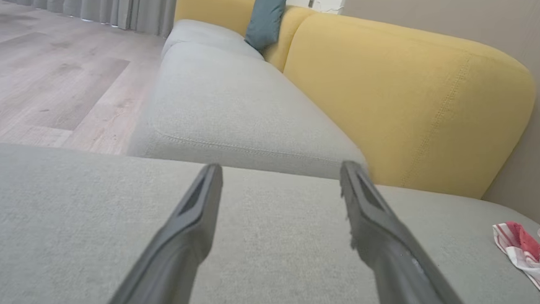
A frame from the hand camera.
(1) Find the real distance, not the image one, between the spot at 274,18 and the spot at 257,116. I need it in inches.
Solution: 48.6 inches.
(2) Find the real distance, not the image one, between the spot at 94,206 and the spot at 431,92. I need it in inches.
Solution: 26.9 inches.
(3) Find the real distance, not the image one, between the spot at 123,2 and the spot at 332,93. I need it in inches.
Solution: 118.3 inches.
